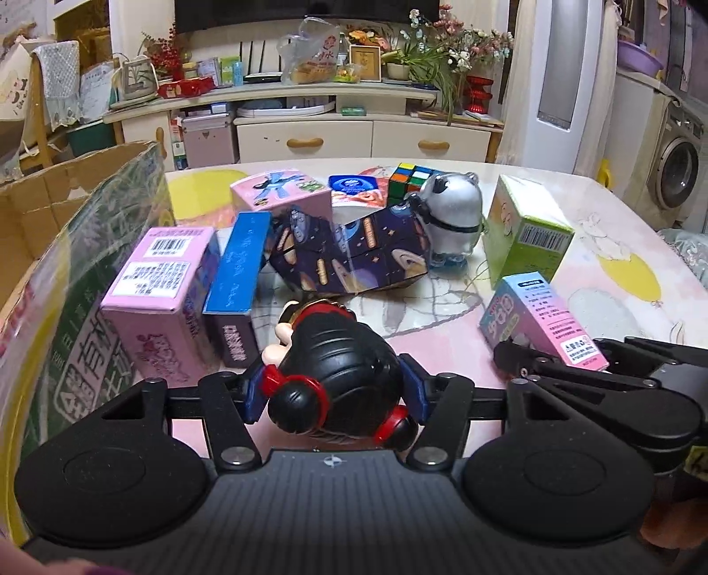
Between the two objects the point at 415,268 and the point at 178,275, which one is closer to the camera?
the point at 178,275

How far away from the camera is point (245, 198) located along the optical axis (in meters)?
0.22

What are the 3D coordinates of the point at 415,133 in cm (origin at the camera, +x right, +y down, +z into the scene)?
(29.0, -55.8, 111.0)

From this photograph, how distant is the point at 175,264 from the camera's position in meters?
0.13

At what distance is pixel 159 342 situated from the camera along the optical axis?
12.1cm

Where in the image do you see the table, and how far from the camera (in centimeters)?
[598, 248], 27.8 centimeters

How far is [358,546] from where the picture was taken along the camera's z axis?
0.04 meters

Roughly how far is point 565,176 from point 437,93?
0.82 meters

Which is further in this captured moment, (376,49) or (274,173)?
(376,49)

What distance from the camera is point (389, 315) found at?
0.20 metres

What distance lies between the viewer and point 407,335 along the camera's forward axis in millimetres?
190

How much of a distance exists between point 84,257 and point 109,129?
1345 millimetres

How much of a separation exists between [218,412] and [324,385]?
0.04 meters

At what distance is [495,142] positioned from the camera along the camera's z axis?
113.8 cm

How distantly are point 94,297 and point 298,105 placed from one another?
115.8 centimetres

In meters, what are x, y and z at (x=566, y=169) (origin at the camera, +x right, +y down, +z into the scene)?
(0.950, -0.467, 1.045)

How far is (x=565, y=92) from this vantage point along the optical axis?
0.86m

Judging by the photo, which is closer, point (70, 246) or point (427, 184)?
point (70, 246)
